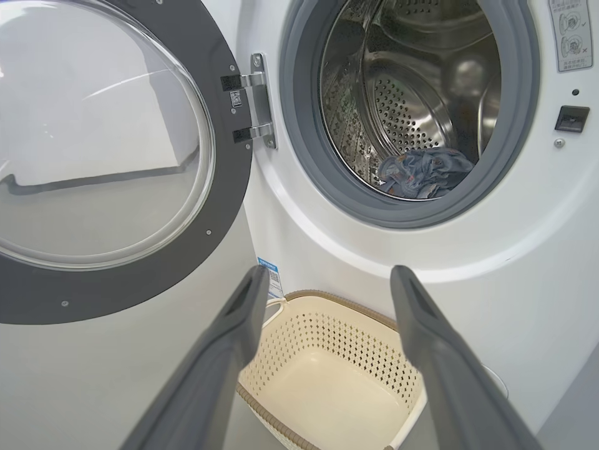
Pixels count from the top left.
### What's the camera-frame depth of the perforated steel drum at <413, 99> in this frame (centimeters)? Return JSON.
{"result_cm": 59.7}

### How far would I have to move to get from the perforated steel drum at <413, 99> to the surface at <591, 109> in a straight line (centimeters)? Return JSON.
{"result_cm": 40.7}

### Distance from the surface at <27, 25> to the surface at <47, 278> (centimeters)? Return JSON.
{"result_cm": 27.6}

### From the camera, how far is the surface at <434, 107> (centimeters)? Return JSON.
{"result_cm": 58.5}

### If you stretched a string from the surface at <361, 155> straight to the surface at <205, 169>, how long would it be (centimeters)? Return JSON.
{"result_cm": 34.5}

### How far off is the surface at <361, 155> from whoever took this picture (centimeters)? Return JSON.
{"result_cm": 64.8}

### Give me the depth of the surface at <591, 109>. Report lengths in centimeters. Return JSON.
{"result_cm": 22.3}

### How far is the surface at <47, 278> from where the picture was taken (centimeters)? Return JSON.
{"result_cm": 38.1}

